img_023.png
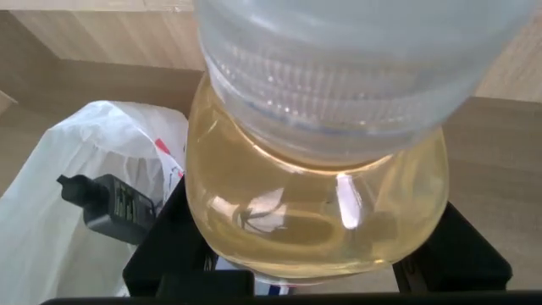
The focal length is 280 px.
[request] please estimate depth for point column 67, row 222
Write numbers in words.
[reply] Forty centimetres.
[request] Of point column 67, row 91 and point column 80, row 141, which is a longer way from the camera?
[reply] Point column 67, row 91.
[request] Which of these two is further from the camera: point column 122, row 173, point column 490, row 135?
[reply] Point column 122, row 173.
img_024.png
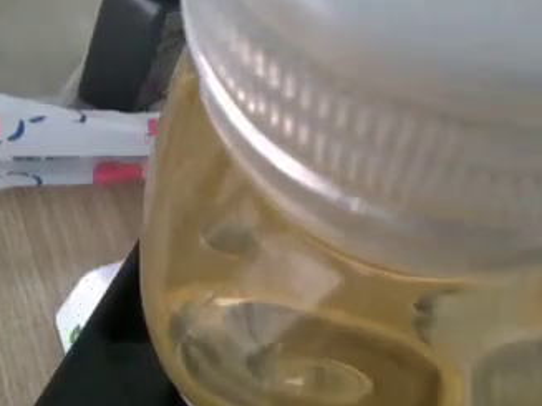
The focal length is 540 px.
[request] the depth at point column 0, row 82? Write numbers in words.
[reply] Thirty-three centimetres.
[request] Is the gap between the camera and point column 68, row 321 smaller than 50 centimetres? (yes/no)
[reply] Yes.
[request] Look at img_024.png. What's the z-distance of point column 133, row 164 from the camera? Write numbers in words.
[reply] Thirty centimetres.
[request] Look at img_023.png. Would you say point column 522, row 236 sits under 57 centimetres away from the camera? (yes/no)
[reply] Yes.
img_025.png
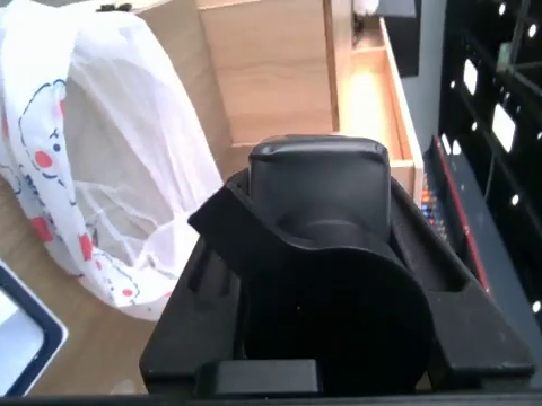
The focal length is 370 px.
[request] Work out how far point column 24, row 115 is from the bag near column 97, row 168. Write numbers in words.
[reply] Sixteen centimetres.
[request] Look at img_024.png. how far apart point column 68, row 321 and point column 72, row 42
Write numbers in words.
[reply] Twenty-one centimetres.
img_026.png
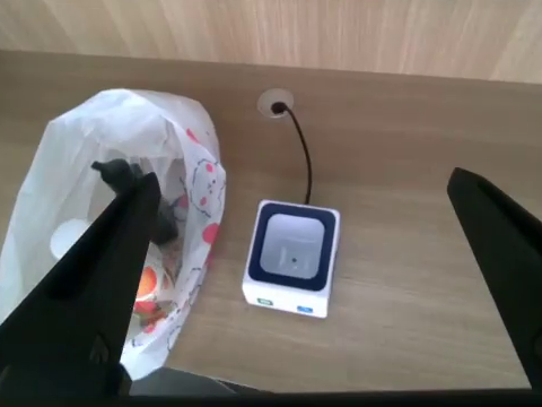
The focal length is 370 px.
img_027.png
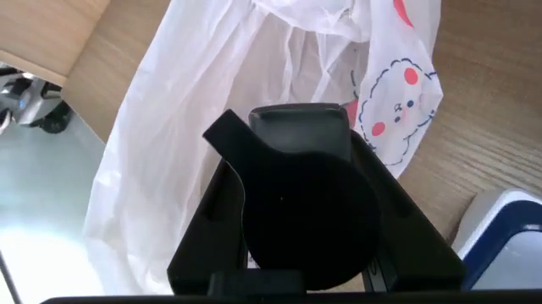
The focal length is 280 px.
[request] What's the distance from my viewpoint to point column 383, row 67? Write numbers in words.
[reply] Twenty centimetres.
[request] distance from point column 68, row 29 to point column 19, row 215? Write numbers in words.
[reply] One hundred ninety-seven centimetres.
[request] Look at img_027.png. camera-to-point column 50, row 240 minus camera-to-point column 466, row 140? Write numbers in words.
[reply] One hundred forty-two centimetres.
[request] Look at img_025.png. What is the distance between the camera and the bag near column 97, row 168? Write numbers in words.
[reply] Forty-five centimetres.
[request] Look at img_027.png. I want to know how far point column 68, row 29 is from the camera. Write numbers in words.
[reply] Forty-eight centimetres.
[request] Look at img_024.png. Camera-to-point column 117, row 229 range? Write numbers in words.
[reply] Thirty-one centimetres.
